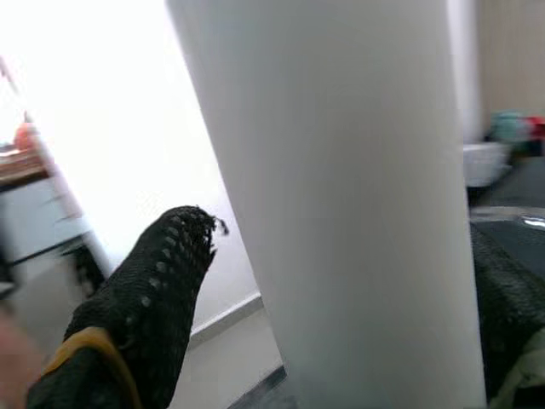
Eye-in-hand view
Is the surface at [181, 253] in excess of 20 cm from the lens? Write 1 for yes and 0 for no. 0
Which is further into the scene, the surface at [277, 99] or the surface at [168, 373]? surface at [168, 373]
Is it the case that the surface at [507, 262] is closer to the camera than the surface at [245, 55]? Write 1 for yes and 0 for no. 0
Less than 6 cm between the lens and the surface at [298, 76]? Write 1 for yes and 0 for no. 1
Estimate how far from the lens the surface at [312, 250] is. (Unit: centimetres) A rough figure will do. 5
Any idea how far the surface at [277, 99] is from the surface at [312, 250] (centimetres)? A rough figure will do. 2
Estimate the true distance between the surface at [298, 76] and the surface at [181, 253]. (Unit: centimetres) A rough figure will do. 5
